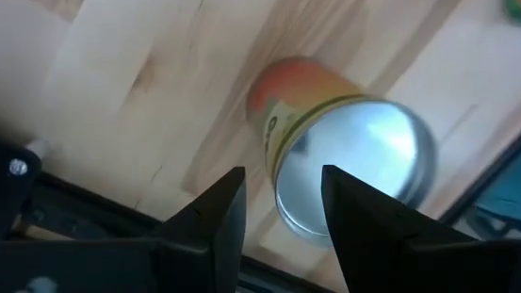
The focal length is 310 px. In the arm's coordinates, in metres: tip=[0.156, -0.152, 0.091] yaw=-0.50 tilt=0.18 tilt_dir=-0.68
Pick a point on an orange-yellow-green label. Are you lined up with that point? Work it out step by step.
Orange-yellow-green label: pixel (297, 90)
Spot straight below the gripper: (273, 159)
Offset right in the image ~ 0.017 m
Offset up in the image ~ 0.022 m
Image right, in the arm's axes = (cos(yaw), sin(yaw)) = (cos(-0.50), sin(-0.50)) = (0.878, -0.479)
Image up, in the arm's axes = (-sin(yaw), cos(yaw)) = (0.479, 0.878)
Move = offset right * image right + offset up * image up = 0.017 * (0.878, -0.479) + 0.022 * (0.479, 0.878) = (0.025, 0.011) m
New position = tip + move = (0.156, -0.152) + (0.025, 0.011) = (0.181, -0.141) m
Distance to move = sqrt(0.025**2 + 0.011**2) = 0.027 m
Lined up (within 0.02 m)? 0.027 >= 0.02, so no
